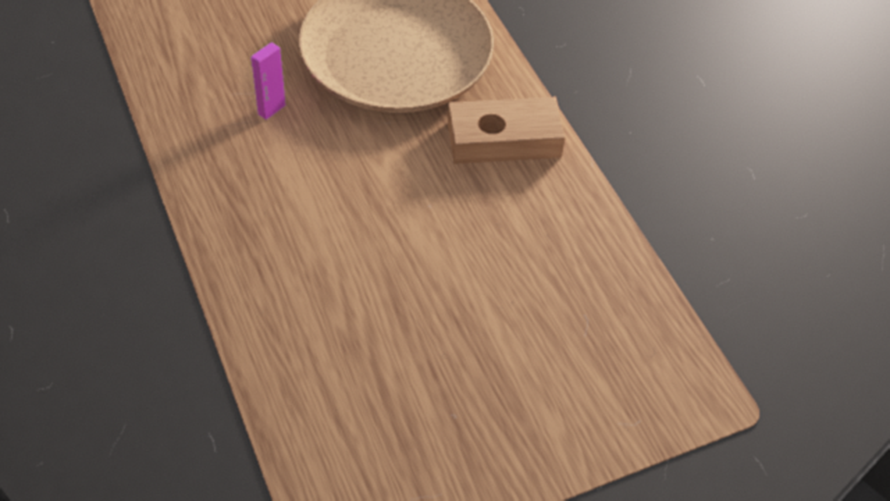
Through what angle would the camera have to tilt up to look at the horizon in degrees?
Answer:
52°.
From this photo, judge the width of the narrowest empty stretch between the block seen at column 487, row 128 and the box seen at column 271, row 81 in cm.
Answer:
12.2 centimeters.
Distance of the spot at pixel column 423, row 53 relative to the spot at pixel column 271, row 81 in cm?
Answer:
13.3 centimeters.
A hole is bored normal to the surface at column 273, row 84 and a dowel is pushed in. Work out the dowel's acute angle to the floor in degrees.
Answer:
0°.
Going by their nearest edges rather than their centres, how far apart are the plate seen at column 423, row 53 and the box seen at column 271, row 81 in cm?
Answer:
2.6 centimeters.
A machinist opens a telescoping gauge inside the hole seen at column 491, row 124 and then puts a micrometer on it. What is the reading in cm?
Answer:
2.1 centimeters.
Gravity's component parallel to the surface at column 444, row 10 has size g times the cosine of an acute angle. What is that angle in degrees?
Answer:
63°.
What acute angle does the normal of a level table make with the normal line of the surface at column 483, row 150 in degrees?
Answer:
90°.
